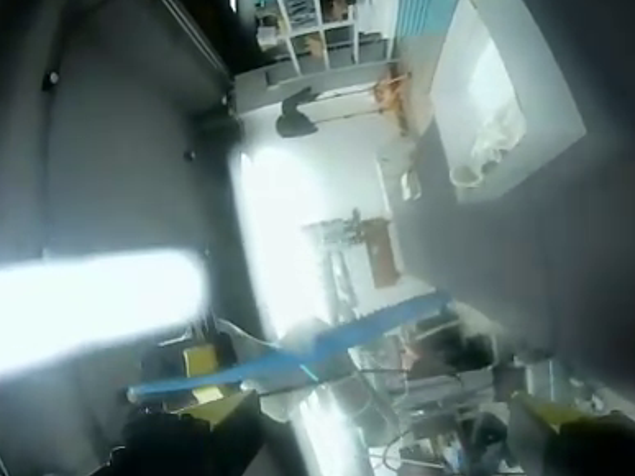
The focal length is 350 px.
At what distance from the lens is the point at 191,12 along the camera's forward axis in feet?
11.52

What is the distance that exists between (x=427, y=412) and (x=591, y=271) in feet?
6.28

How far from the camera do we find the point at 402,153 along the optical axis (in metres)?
4.61

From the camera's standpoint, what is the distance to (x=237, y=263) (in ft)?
15.84

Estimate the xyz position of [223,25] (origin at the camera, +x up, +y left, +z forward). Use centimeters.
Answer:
(318.4, 156.2, 440.5)

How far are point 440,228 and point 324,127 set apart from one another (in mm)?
3894

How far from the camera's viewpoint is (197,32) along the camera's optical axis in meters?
3.76

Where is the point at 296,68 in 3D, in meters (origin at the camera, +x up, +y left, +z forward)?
(2.458, 0.408, 4.626)

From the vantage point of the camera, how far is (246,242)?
4845 millimetres

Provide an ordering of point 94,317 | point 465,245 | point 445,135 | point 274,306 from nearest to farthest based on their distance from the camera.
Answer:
point 445,135, point 465,245, point 94,317, point 274,306

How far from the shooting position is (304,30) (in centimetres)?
365.6

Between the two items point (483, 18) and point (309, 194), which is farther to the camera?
point (309, 194)

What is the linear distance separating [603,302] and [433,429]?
2.13 m

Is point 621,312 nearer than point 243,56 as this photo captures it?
Yes

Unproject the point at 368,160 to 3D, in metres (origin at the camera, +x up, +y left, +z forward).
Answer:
(1.089, -0.676, 4.709)

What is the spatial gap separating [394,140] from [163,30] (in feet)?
11.34

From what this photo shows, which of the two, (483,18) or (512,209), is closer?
(483,18)

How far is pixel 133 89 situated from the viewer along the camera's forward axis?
124.24 inches

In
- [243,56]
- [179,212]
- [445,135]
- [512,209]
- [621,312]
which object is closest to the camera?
[621,312]

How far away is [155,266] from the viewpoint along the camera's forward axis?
10.031ft

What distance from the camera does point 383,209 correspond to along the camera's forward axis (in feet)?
15.01

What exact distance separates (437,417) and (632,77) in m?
2.30

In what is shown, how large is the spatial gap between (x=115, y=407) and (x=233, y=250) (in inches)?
109.93
